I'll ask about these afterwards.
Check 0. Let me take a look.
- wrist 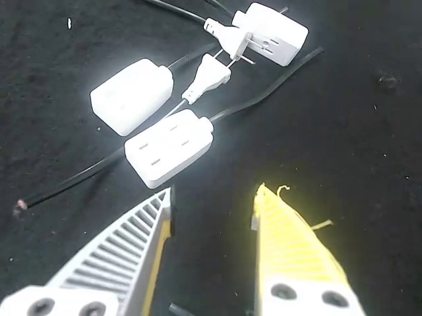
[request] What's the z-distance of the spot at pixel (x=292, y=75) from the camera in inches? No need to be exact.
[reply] 10 in
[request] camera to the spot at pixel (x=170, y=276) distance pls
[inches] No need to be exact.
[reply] 7 in
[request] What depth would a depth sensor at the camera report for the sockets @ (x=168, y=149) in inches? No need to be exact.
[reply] 7 in
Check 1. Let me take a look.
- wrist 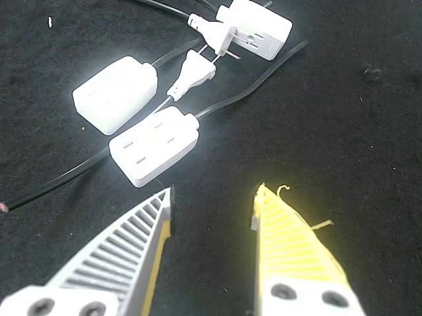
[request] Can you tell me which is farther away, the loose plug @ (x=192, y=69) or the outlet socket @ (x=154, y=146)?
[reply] the loose plug
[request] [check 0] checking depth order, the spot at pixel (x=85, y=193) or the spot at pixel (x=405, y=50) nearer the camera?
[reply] the spot at pixel (x=85, y=193)
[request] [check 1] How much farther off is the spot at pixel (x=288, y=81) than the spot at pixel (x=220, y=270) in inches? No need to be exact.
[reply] 3 in
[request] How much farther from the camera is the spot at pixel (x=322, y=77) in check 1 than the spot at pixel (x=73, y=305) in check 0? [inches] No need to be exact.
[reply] 7 in
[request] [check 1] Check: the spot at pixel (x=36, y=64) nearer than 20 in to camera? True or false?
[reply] true
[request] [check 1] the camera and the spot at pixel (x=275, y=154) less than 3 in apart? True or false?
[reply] false
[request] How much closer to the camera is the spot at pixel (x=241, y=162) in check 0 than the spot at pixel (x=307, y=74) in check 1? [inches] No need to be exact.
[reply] 2 in
